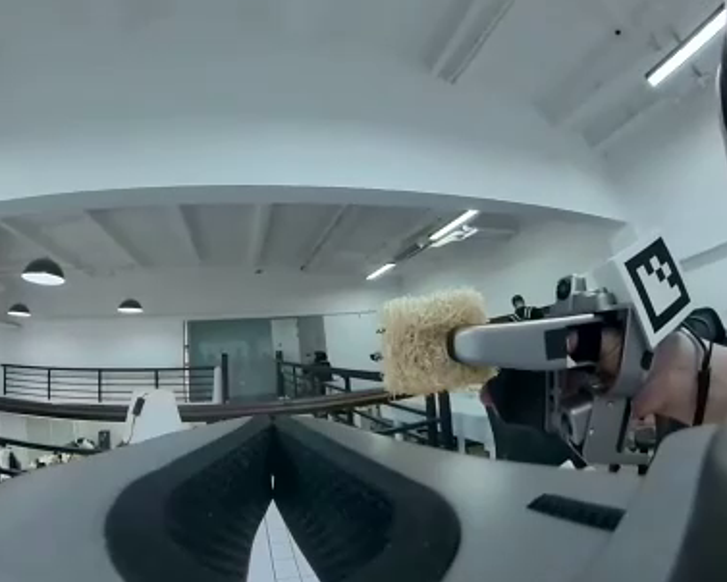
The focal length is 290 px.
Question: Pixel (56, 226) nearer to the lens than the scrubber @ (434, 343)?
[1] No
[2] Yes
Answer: 1

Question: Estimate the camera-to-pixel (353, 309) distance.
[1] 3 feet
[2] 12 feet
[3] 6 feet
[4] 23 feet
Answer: 4

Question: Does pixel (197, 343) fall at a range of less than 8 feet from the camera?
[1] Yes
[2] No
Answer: 2

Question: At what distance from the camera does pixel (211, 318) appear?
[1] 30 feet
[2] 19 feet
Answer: 2

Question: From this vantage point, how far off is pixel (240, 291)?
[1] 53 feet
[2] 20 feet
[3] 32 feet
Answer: 2

